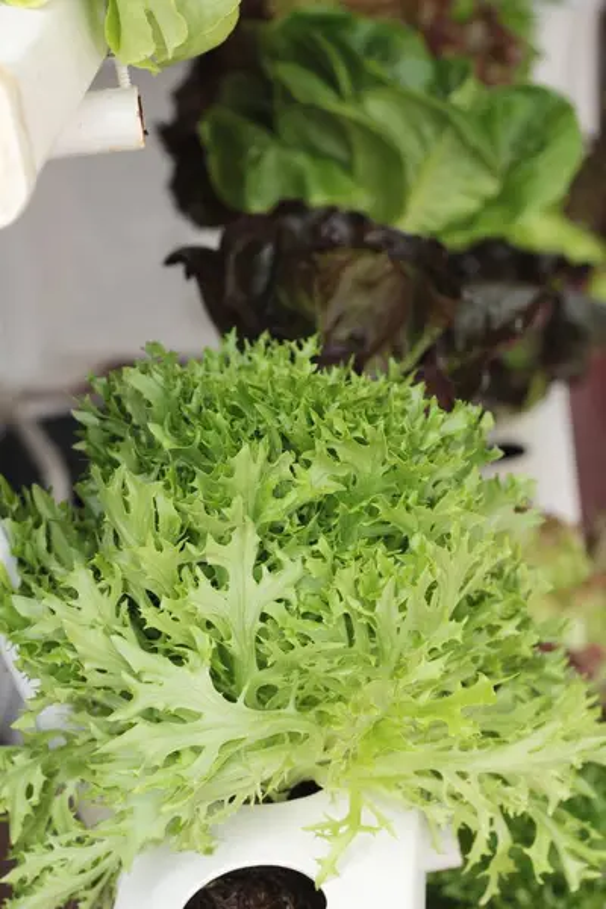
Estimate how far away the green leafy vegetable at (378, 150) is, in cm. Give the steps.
Endpoints: (215, 98), (583, 158)
Actual size ≈ 19.6 cm
Apparent size = √((583 - 215)² + (158 - 98)²) = 373 px
Focal length ≈ 2240 px
Distance = focal length · actual size / apparent size = 2240 · 19.6 / 373 = 117.7 cm
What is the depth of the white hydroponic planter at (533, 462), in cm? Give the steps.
Endpoints: (557, 385), (570, 523)
Actual size ≈ 8.2 cm
Apparent size = √((570 - 557)² + (523 - 385)²) = 139 px
Distance = focal length · actual size / apparent size = 2240 · 8.2 / 139 = 132.1 cm
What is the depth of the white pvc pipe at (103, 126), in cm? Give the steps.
Endpoints: (51, 149), (145, 139)
Actual size ≈ 3.7 cm
Apparent size = √((145 - 51)² + (149 - 139)²) = 95 px
Distance = focal length · actual size / apparent size = 2240 · 3.7 / 95 = 87.2 cm
